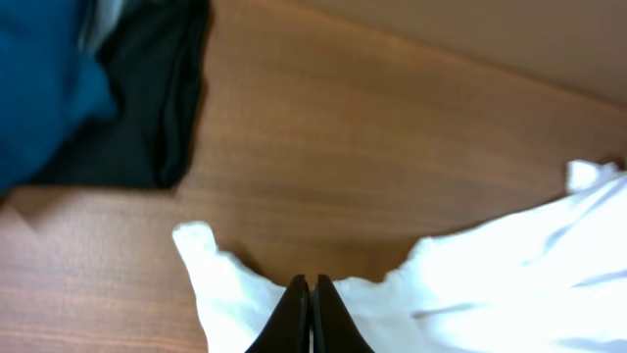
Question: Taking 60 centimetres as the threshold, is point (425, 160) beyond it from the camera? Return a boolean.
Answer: False

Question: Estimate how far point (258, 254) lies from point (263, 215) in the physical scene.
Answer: 3.5 centimetres.

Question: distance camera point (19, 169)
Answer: 20.7 centimetres.

